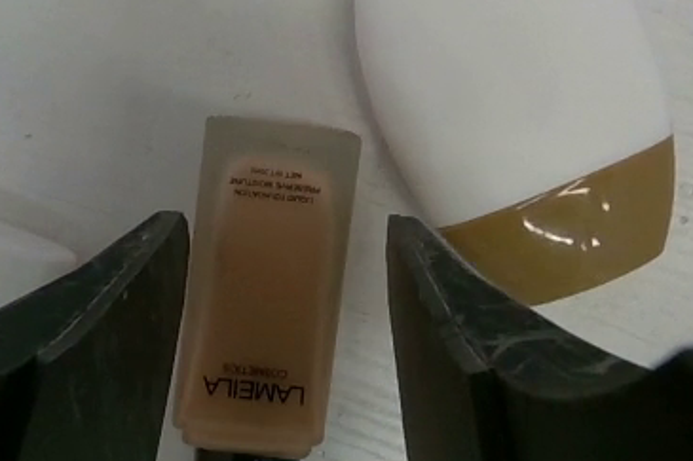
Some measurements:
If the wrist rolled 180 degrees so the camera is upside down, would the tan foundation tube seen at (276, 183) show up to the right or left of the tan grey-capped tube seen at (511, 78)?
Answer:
Right
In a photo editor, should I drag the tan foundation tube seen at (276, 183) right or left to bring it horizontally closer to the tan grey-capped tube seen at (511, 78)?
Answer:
Right
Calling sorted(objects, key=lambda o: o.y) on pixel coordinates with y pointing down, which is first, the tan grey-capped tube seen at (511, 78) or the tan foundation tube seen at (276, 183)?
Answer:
The tan grey-capped tube
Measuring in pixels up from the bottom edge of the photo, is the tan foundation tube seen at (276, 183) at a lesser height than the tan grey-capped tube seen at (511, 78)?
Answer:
Yes
